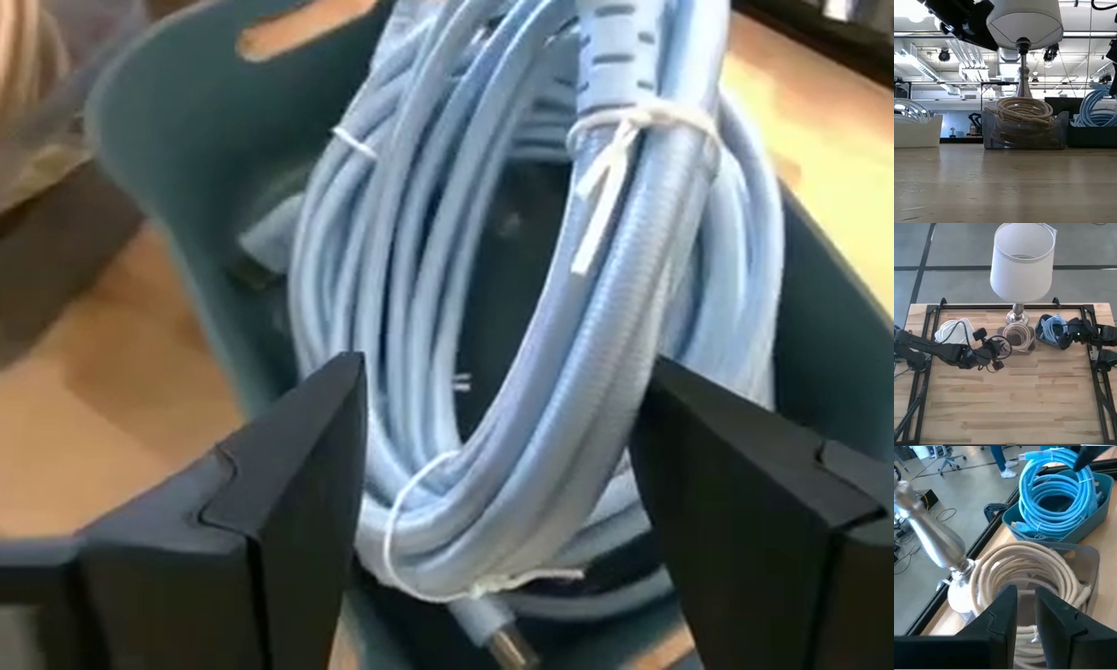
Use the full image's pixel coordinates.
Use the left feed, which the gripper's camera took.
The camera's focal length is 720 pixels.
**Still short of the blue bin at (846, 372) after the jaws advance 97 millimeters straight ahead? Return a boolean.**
False

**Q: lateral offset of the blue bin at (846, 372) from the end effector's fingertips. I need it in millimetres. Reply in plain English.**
The left-right offset of the blue bin at (846, 372) with respect to the end effector is 94 millimeters right.

